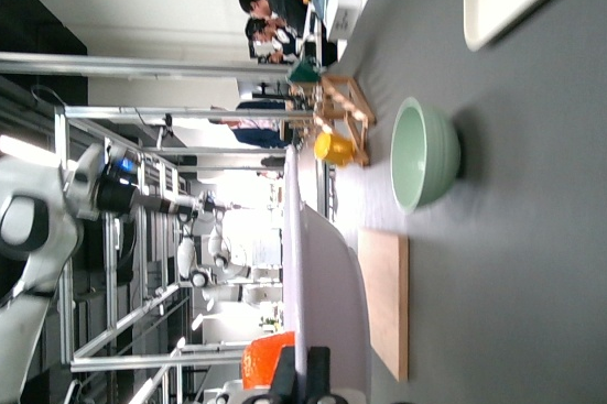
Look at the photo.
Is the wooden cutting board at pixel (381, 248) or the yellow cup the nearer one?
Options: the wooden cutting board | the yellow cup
the wooden cutting board
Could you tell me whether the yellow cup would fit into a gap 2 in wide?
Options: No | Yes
No
